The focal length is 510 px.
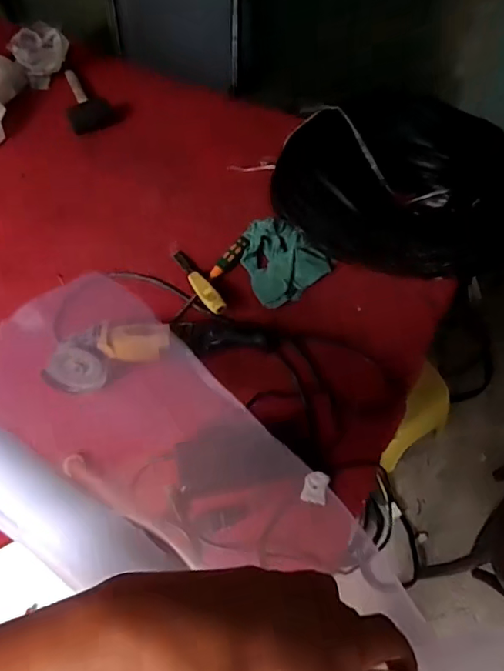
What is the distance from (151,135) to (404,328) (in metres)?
0.75

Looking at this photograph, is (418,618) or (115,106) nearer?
(115,106)

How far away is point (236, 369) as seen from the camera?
83.3cm

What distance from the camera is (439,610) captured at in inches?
53.69

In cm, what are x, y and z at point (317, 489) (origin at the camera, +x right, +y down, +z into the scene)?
(9.4, 22.1, 73.7)

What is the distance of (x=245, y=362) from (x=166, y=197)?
0.44 meters

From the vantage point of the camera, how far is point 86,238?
1023 mm

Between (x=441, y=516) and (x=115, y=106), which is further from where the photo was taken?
(x=441, y=516)

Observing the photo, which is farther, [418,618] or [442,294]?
[418,618]

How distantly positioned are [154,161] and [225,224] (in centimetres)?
26.8

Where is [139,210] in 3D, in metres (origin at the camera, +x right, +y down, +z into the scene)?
(-0.231, -0.259, 1.054)

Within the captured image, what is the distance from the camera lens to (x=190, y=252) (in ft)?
3.22

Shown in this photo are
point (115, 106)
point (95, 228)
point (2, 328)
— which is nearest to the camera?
point (2, 328)

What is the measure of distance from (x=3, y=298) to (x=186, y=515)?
21.71 inches

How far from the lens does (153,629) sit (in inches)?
9.33

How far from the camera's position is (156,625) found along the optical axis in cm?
23.8

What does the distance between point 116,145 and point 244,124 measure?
0.32m

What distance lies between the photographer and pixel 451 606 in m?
1.36

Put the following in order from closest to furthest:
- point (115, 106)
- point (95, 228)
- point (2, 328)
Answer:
point (2, 328) < point (95, 228) < point (115, 106)

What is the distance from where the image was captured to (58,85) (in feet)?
4.20

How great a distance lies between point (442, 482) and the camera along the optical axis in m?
1.51

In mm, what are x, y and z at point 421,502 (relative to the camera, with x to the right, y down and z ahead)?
(501, 492, 1508)

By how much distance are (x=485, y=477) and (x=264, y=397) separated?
39.60 inches
